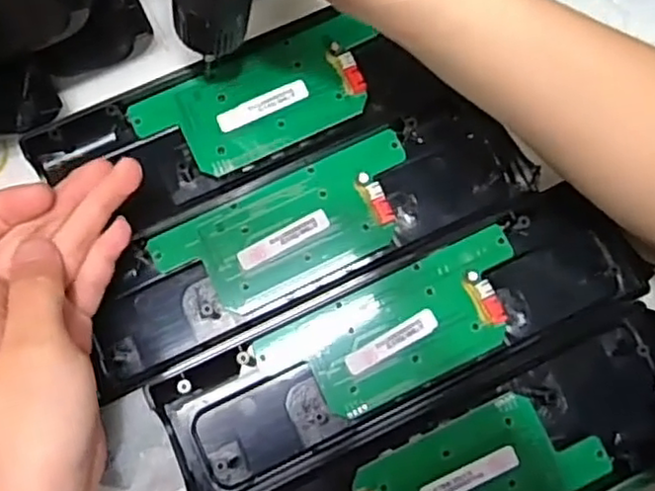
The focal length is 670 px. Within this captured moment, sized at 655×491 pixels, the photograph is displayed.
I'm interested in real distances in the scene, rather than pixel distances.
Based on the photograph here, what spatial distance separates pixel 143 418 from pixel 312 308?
9.9 centimetres

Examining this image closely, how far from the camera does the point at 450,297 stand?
33.5 centimetres

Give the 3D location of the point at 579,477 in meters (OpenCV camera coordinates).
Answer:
(0.119, 0.110, 0.321)

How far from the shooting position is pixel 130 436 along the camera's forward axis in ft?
1.079

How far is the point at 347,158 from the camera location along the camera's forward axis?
34.7 cm

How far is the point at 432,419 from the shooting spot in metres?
0.329

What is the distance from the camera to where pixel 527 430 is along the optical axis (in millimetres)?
323

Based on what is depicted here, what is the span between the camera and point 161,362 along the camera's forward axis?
1.092 feet

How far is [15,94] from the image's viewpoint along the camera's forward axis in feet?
1.080

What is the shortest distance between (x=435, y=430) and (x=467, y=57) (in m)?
0.175

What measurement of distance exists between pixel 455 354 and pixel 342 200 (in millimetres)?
95

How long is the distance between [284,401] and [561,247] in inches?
6.41

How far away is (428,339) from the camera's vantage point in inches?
12.98

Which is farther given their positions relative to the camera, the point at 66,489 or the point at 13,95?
the point at 13,95

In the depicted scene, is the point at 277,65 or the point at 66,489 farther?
the point at 277,65

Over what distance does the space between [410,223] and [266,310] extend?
0.292ft

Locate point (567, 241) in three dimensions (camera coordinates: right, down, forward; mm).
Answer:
(124, -2, 350)

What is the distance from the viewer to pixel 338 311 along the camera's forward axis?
33.4 centimetres

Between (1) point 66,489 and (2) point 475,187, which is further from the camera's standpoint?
(2) point 475,187

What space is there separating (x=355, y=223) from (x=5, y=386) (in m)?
0.178

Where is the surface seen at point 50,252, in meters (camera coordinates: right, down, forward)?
(-0.114, 0.003, 0.275)
